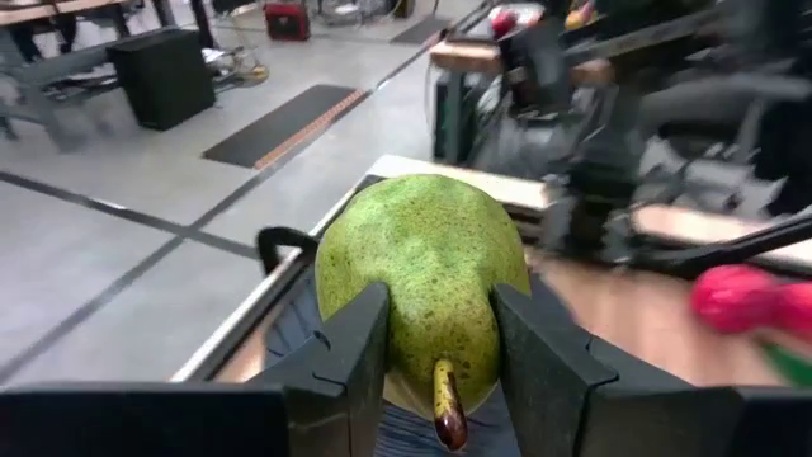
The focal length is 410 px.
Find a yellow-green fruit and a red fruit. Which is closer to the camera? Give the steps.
Yellow-green fruit: pixel (421, 235), depth ≈ 10.9 cm
Red fruit: pixel (733, 292), depth ≈ 47.9 cm
Comparison: 10.9 < 47.9
Closer to the camera: yellow-green fruit
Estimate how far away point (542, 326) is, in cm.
7.8
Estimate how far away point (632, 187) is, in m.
0.52
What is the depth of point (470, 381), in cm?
9.1
